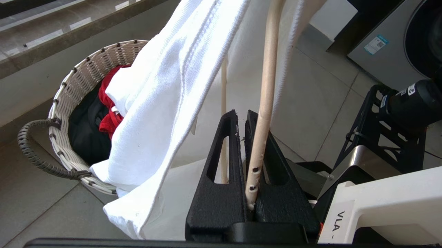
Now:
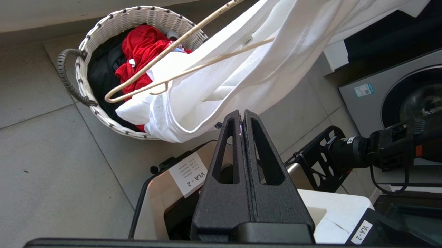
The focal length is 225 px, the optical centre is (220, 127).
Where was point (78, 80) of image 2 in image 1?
[57, 153]
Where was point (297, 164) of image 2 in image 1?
[359, 147]
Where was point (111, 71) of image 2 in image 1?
[95, 129]
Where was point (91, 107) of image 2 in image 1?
[83, 179]
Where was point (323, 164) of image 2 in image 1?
[389, 133]
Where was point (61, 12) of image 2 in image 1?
[34, 93]
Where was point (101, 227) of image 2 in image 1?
out of view
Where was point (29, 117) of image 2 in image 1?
[35, 217]
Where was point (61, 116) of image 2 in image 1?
[70, 201]
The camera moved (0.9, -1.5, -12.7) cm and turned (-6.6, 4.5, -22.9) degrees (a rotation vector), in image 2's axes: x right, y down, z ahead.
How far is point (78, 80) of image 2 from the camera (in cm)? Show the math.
In image 1: (57, 153)
Lens distortion: small
With the camera's turn undone = (57, 153) rotated by (6.6, -4.5, 22.9) degrees = (35, 55)
Disparity in x = 35 - 78 = -43 px
Pixels from centre = 35 - 220 = -185 px
Depth = (focal length · move right - pixels from centre · move ahead) / disparity = (225 · 0.9 - (-185) · (-12.7)) / (-43) = (202.5 - 2349.5) / (-43) = -2147 / (-43) = 49.9 cm
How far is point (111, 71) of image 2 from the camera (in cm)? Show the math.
In image 1: (95, 129)
Lens distortion: small
With the camera's turn undone = (95, 129) rotated by (6.6, -4.5, 22.9) degrees = (84, 47)
Disparity in x = 84 - 111 = -27 px
Pixels from centre = 84 - 220 = -136 px
Depth = (focal length · move right - pixels from centre · move ahead) / disparity = (225 · 0.9 - (-136) · (-12.7)) / (-27) = (202.5 - 1727.2) / (-27) = -1524.7 / (-27) = 56.5 cm
